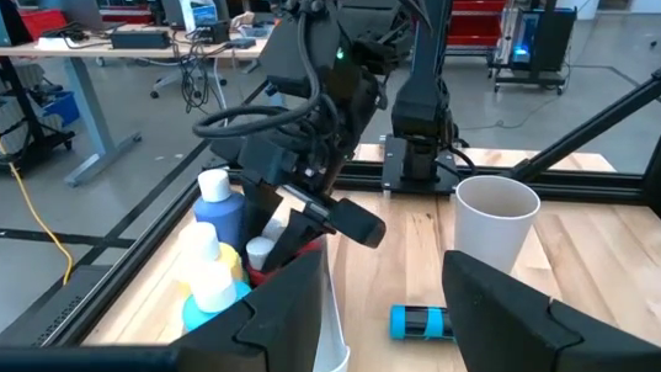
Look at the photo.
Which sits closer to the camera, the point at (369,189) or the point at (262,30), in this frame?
the point at (369,189)
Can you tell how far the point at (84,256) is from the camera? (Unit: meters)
1.9m
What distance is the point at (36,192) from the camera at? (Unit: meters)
2.4m
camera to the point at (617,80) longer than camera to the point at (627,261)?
yes
